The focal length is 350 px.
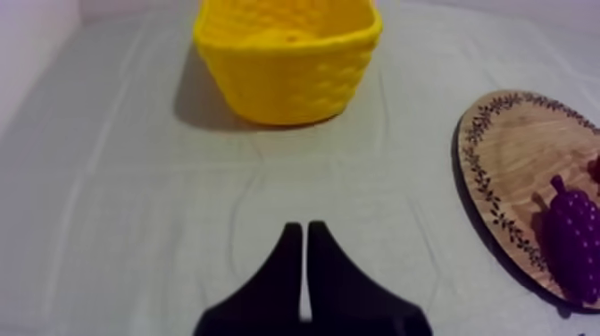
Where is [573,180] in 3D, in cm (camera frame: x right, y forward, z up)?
(34.5, 33.4, -1.2)

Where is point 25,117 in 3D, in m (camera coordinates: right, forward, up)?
(-0.441, 0.421, 0.085)

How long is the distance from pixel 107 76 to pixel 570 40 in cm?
98.5

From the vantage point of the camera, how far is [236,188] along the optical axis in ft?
1.103

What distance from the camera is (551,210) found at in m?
0.280

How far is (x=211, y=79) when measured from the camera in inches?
17.70

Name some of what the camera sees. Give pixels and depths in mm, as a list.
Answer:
- yellow basket (287, 54): 288 mm

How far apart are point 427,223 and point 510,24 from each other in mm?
585

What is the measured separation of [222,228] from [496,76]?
1.518 feet

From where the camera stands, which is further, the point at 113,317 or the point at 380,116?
the point at 380,116

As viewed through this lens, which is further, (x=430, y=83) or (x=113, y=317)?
(x=430, y=83)

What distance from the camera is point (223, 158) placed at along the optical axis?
361 millimetres

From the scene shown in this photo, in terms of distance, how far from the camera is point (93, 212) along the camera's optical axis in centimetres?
31.4

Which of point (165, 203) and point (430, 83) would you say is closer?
point (165, 203)

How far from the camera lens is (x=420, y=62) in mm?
484

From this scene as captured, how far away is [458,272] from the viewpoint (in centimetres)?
27.2

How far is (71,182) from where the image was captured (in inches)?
13.36

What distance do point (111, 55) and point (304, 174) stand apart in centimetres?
42.5
